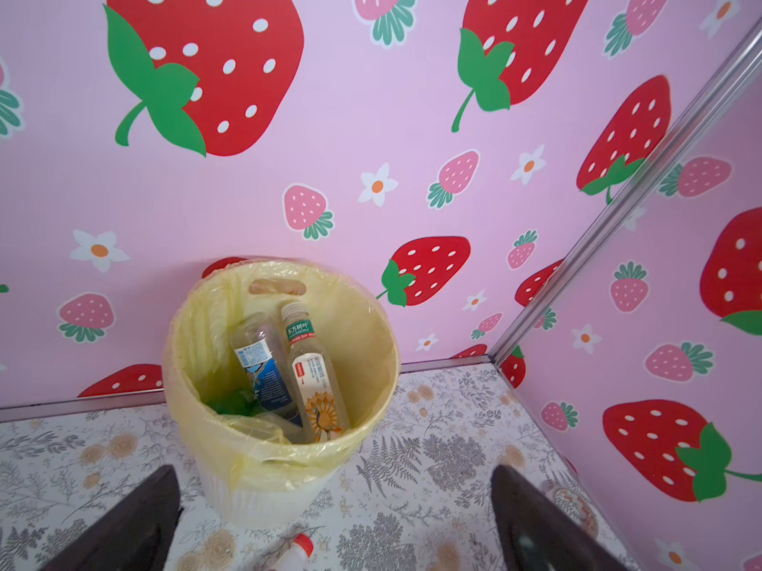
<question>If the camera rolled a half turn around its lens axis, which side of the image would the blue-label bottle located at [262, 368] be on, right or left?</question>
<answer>right</answer>
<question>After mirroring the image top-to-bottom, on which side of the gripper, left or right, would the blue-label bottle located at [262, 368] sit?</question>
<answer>left</answer>
